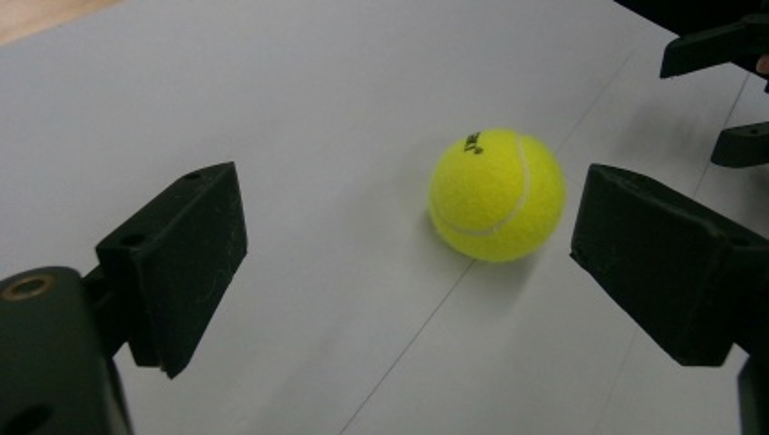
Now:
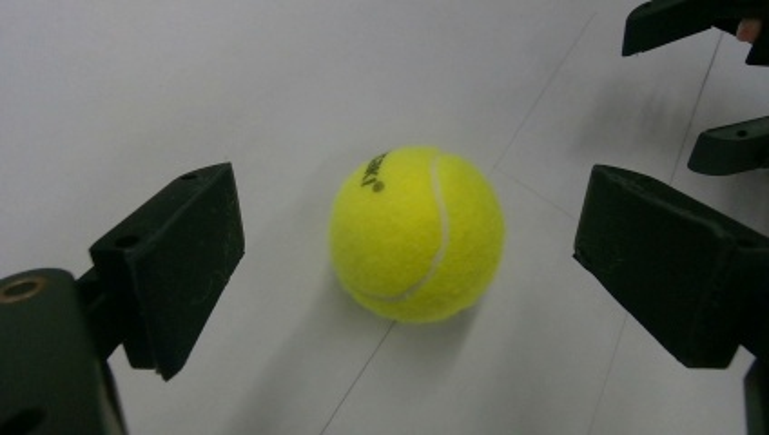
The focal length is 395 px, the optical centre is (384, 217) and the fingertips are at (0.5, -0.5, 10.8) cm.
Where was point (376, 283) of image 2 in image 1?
[472, 218]
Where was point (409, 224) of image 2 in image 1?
[502, 175]
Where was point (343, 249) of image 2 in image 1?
[448, 195]
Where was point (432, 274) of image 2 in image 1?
[516, 213]
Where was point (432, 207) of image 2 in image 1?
[519, 165]
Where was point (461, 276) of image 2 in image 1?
[536, 217]
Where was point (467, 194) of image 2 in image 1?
[543, 161]
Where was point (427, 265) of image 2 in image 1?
[512, 206]
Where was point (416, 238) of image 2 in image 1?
[506, 185]
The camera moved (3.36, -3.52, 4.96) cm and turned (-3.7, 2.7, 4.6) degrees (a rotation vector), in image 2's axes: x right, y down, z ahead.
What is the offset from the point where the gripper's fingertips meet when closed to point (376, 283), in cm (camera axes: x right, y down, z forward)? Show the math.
In image 1: (472, 218)
Lens distortion: small
With the camera's turn undone = (472, 218) rotated by (3.7, -2.7, -4.6) degrees = (452, 186)
Disparity in y = 186 - 283 = -97 px
Pixels from centre = 186 - 217 = -31 px
Depth = (focal length * move down - pixels from centre * move ahead) / disparity = (395 * (-3.52) - (-31) * 4.96) / (-97) = (-1390.4 - (-153.76)) / (-97) = -1236.64 / (-97) = 12.7 cm
Right of the camera = (x - centre x) * depth / focal length = (376 - 384) * 12.7 / 395 = -0.3 cm
Down from the camera = (y - centre y) * depth / focal length = (283 - 217) * 12.7 / 395 = 2.1 cm
Offset = (right, down, depth) - fingertips = (-0.3, 2.1, 12.7) - (0.5, -0.5, 10.8) = (-0.8, 2.6, 1.9) cm
Between the fingers? no
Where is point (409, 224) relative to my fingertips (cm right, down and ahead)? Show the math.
In image 1: (502, 175)
Lens distortion: small
With the camera's turn undone = (502, 175) rotated by (3.7, -2.7, -4.6) degrees = (478, 141)
Disparity in y = 141 - 224 = -83 px
Pixels from centre = 141 - 217 = -76 px
Depth = (focal length * move down - pixels from centre * move ahead) / disparity = (395 * (-3.52) - (-76) * 4.96) / (-83) = (-1390.4 - (-376.96)) / (-83) = -1013.44 / (-83) = 12.2 cm
Right of the camera = (x - centre x) * depth / focal length = (409 - 384) * 12.2 / 395 = 0.8 cm
Down from the camera = (y - centre y) * depth / focal length = (224 - 217) * 12.2 / 395 = 0.2 cm
Offset = (right, down, depth) - fingertips = (0.8, 0.2, 12.2) - (0.5, -0.5, 10.8) = (0.3, 0.7, 1.4) cm
Between the fingers? maybe
